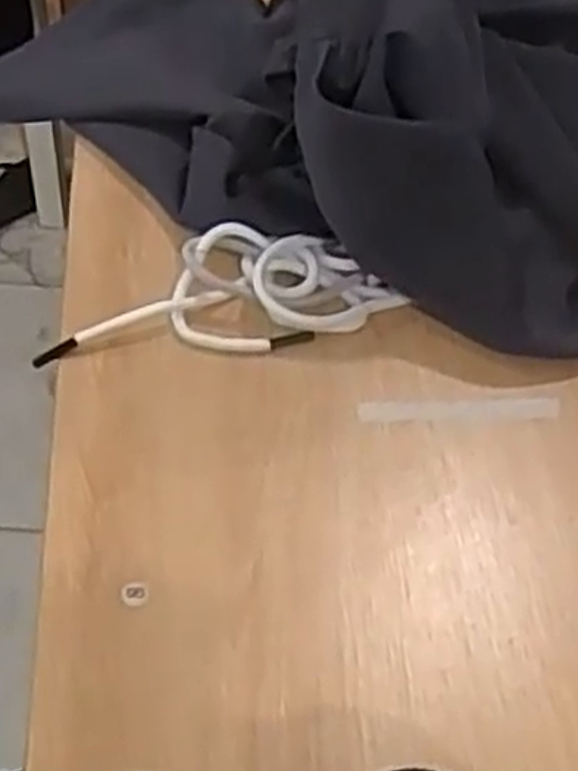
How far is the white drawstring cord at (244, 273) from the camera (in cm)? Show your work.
Edge pixels: (32, 364), (408, 304)
Actual span ≈ 19.1 cm
Span in pixels = √((408 - 32)² + (364 - 304)²) = 381 px
Focal length ≈ 1090 px
Depth = focal length · actual span / span in pixels = 1090 · 19.1 / 381 = 54.6 cm
